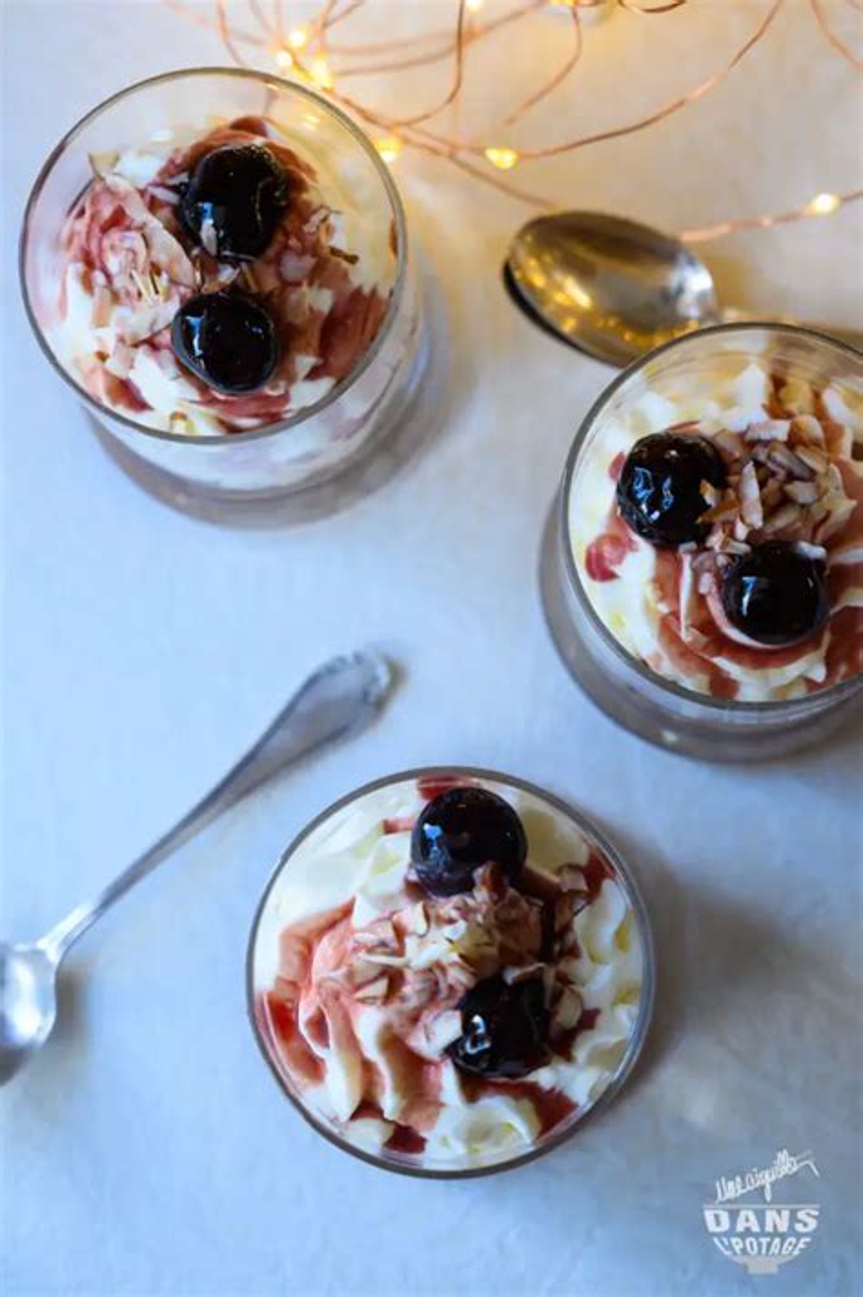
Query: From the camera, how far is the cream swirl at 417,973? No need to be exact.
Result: Somewhere near 14 in.
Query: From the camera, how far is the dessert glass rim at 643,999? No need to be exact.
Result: Somewhere near 15 in.
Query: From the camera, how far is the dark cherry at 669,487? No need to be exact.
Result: Somewhere near 14 in.
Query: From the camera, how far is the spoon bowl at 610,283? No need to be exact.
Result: Somewhere near 16 in.
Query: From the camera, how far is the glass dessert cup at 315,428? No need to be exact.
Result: Somewhere near 15 in.
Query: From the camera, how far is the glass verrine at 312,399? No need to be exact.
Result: Somewhere near 15 in.
